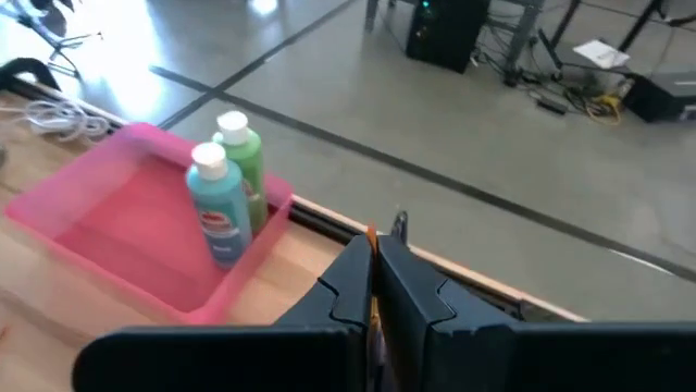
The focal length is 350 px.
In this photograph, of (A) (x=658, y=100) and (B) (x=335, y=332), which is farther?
(A) (x=658, y=100)

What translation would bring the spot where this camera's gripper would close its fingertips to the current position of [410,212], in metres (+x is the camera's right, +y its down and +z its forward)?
(0.287, 0.075, 1.526)

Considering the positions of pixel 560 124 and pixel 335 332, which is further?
pixel 560 124

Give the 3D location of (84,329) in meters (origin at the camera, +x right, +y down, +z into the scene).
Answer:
(-0.266, 0.139, 0.355)

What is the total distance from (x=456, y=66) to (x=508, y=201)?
4.065 ft

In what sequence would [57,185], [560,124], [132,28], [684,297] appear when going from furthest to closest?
[132,28]
[560,124]
[684,297]
[57,185]

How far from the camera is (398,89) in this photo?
2.334 m

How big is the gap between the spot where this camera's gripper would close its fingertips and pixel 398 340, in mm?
31

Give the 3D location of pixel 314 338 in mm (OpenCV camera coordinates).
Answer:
(-3, 14, 34)

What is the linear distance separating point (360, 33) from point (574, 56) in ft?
5.412

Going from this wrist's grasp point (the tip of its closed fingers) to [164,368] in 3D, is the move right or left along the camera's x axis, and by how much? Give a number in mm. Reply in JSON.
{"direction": "left", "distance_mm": 28}

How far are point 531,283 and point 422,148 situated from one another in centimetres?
86.8

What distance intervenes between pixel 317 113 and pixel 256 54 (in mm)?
773

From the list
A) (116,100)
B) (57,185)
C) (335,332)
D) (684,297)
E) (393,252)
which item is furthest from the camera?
(116,100)

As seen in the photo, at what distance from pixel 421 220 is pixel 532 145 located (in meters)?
0.968

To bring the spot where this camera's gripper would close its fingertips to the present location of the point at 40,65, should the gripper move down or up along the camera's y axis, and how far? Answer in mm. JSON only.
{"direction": "up", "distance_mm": 239}

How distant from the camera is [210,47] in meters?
2.462

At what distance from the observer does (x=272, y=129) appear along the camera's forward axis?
76.54 inches

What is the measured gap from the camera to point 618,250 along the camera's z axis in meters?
1.595

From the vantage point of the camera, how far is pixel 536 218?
1.687 m

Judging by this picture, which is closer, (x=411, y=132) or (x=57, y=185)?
(x=57, y=185)

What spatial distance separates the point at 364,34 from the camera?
282.6 centimetres

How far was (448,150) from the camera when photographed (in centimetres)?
196.7

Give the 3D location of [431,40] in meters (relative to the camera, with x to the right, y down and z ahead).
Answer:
(0.601, -1.068, 2.488)

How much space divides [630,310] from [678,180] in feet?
3.537

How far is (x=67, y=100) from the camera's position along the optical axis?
562mm

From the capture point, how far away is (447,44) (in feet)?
8.047
